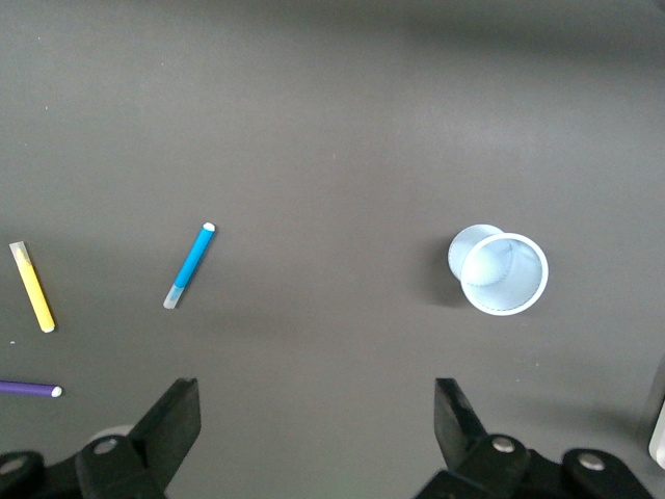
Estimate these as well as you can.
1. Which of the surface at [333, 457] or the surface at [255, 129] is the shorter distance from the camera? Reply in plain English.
In the depth comparison of the surface at [333, 457] and the surface at [255, 129], the closer one is the surface at [255, 129].
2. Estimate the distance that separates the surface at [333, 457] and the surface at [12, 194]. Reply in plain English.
The distance separating the surface at [333, 457] and the surface at [12, 194] is roughly 23.0 inches.
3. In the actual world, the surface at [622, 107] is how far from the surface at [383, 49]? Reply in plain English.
The direct distance between the surface at [622, 107] and the surface at [383, 49] works out to 11.5 inches.
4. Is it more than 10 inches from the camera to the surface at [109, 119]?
yes
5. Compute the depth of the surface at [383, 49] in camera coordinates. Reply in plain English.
Relative to the camera, the surface at [383, 49] sits at a depth of 18.8 inches.
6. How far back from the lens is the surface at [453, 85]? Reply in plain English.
Along the camera's viewing axis, the surface at [453, 85] is 18.9 inches out.
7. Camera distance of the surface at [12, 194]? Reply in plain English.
The photo places the surface at [12, 194] at a depth of 21.3 inches.
